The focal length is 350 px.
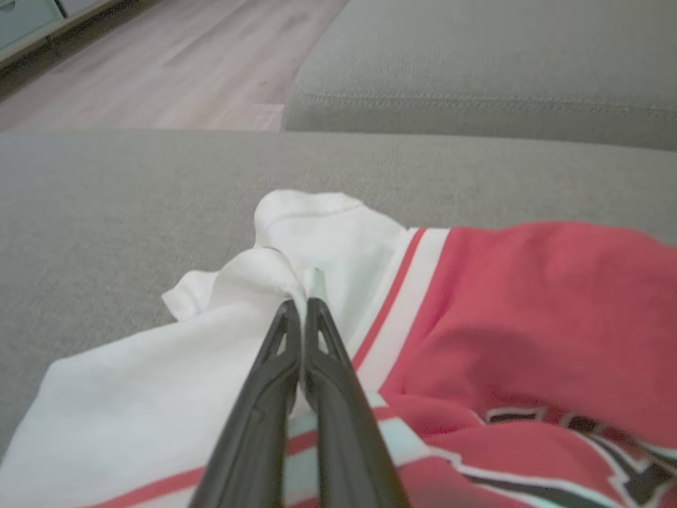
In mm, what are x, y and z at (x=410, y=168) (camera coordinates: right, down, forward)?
(46, -54, 234)

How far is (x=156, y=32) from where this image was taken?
6.073 ft

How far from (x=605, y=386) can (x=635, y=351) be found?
2.3 cm

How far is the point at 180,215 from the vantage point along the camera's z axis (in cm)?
21.2

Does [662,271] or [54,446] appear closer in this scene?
[54,446]

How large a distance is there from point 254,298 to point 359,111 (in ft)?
1.10

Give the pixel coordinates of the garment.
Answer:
[552,295]

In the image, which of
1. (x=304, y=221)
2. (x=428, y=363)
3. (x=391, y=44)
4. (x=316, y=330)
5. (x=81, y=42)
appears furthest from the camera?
(x=81, y=42)

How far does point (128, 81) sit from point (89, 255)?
163.2cm

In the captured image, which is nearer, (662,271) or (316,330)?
(316,330)

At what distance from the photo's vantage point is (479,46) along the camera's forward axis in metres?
0.40

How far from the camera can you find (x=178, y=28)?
1846 millimetres

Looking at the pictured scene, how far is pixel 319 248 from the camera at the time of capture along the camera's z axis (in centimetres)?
14.8

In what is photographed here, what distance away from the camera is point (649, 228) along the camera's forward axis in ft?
0.60

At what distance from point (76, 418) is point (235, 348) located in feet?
0.20

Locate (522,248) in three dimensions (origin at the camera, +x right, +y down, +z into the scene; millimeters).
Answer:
(70, -2, 142)

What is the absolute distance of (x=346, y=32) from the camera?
1.576 ft

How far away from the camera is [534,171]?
0.23 m
